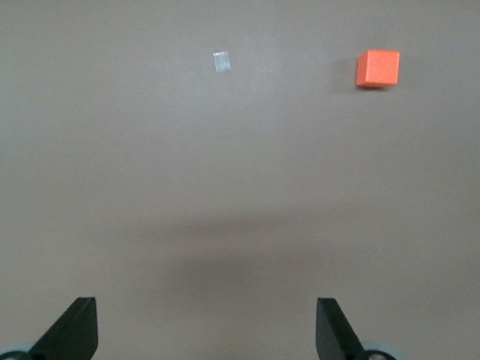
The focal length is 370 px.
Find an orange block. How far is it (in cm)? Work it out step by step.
Location: (378, 64)
Edge pixels: (357, 68), (398, 68)
Size in pixels = 398 - 357 = 41 px
Actual size ≈ 6.0 cm
Depth = focal length · actual size / size in pixels = 370 · 6.0 / 41 = 54.1 cm
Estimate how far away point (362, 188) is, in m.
0.628
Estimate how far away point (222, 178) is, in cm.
63.0
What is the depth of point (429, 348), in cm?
65.7
